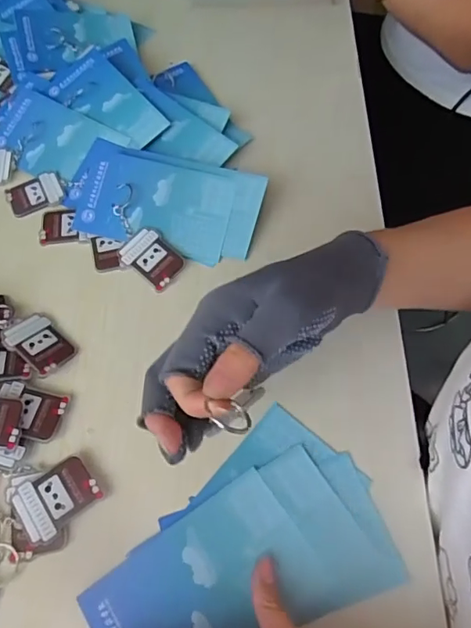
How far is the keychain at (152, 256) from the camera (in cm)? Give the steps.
Edges: (130, 239), (173, 281)
Real size ≈ 5.1 cm
Apparent size = √((173 − 130)² + (281 − 239)²) = 60 px
Focal length ≈ 500 px
Depth = focal length × real size / apparent size = 500 × 5.1 / 60 = 42.5 cm
